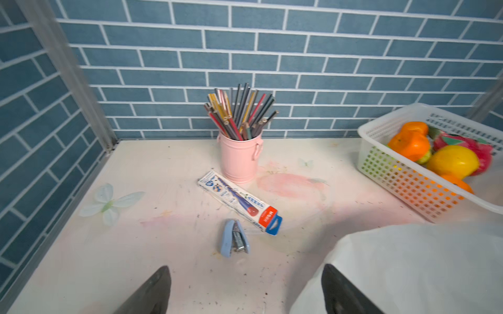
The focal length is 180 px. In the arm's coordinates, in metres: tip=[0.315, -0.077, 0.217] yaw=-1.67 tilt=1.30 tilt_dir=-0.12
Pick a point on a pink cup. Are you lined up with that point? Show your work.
Pink cup: pixel (240, 152)
Spot straight below the gripper: below the picture
Offset right in the picture ≈ -0.004 m
Offset up in the picture ≈ 0.257 m
Picture right, in the arm's axes = (cos(yaw), sin(yaw)) = (cos(-1.67), sin(-1.67)) = (-0.099, -0.995)
Picture up, in the arm's axes = (-sin(yaw), cos(yaw)) = (0.995, -0.099)
Move = offset right × picture right + offset up × picture up = -0.004 × (-0.099, -0.995) + 0.257 × (0.995, -0.099) = (0.256, -0.021) m
Target = tip + move = (0.315, -0.077) + (0.256, -0.021) = (0.571, -0.098) m
Length of the move = √(0.256² + (-0.021)²) = 0.257 m
Lined up (within 0.02 m)? 0.257 ≥ 0.02, so no
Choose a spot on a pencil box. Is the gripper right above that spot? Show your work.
Pencil box: pixel (255, 211)
Spot straight below the gripper: below the picture
Offset right in the picture ≈ 0.034 m
Offset up in the picture ≈ 0.172 m
Picture right, in the arm's axes = (cos(yaw), sin(yaw)) = (cos(-1.67), sin(-1.67)) = (-0.099, -0.995)
Picture up, in the arm's axes = (-sin(yaw), cos(yaw)) = (0.995, -0.099)
Move = offset right × picture right + offset up × picture up = 0.034 × (-0.099, -0.995) + 0.172 × (0.995, -0.099) = (0.168, -0.051) m
Target = tip + move = (0.315, -0.077) + (0.168, -0.051) = (0.483, -0.128) m
Length of the move = √(0.168² + (-0.051)²) = 0.176 m
Lined up (within 0.02 m)? 0.176 ≥ 0.02, so no
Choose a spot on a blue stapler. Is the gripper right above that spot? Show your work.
Blue stapler: pixel (234, 239)
Spot straight below the gripper: below the picture
Offset right in the picture ≈ -0.005 m
Offset up in the picture ≈ 0.115 m
Picture right, in the arm's axes = (cos(yaw), sin(yaw)) = (cos(-1.67), sin(-1.67)) = (-0.099, -0.995)
Picture up, in the arm's axes = (-sin(yaw), cos(yaw)) = (0.995, -0.099)
Move = offset right × picture right + offset up × picture up = -0.005 × (-0.099, -0.995) + 0.115 × (0.995, -0.099) = (0.115, -0.006) m
Target = tip + move = (0.315, -0.077) + (0.115, -0.006) = (0.430, -0.083) m
Length of the move = √(0.115² + (-0.006)²) = 0.115 m
Lined up (within 0.02 m)? 0.115 ≥ 0.02, so no
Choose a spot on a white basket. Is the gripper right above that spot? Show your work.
White basket: pixel (437, 198)
Spot straight below the gripper: below the picture
Offset right in the picture ≈ 0.376 m
Offset up in the picture ≈ 0.174 m
Picture right, in the arm's axes = (cos(yaw), sin(yaw)) = (cos(-1.67), sin(-1.67)) = (-0.099, -0.995)
Picture up, in the arm's axes = (-sin(yaw), cos(yaw)) = (0.995, -0.099)
Move = offset right × picture right + offset up × picture up = 0.376 × (-0.099, -0.995) + 0.174 × (0.995, -0.099) = (0.136, -0.391) m
Target = tip + move = (0.315, -0.077) + (0.136, -0.391) = (0.451, -0.468) m
Length of the move = √(0.136² + (-0.391)²) = 0.414 m
Lined up (within 0.02 m)? 0.414 ≥ 0.02, so no
